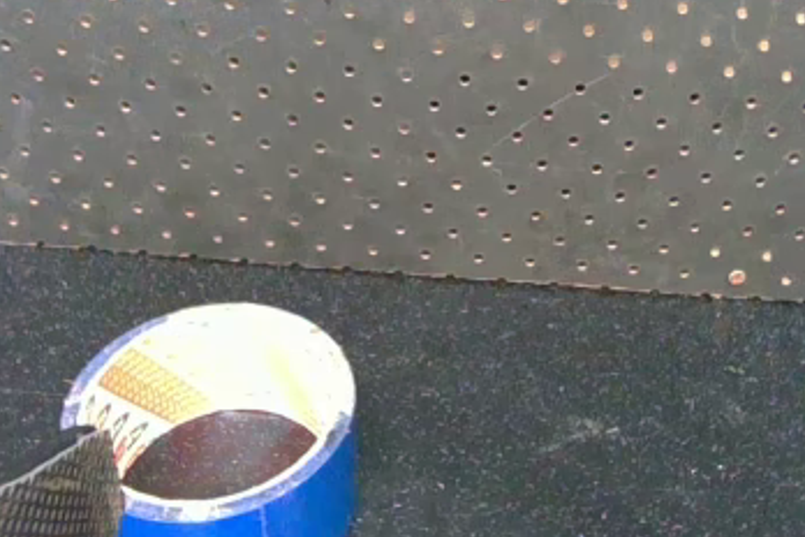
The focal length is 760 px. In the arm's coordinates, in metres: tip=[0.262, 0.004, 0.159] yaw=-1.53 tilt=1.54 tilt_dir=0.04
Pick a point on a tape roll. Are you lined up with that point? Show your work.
Tape roll: at (216, 452)
Where the gripper would land if it went straight down: below the image
Offset right in the image ≈ -0.086 m
Offset up in the image ≈ 0.123 m
Image right, in the arm's axes = (cos(yaw), sin(yaw)) = (cos(-1.53), sin(-1.53)) = (0.041, -0.999)
Image up, in the arm's axes = (-sin(yaw), cos(yaw)) = (0.999, 0.041)
Move = offset right × image right + offset up × image up = -0.086 × (0.041, -0.999) + 0.123 × (0.999, 0.041) = (0.119, 0.091) m
New position = tip + move = (0.262, 0.004) + (0.119, 0.091) = (0.381, 0.095) m
Distance to move = √(0.119² + 0.091²) = 0.150 m
Lined up (within 0.02 m)? 0.150 ≥ 0.02, so no
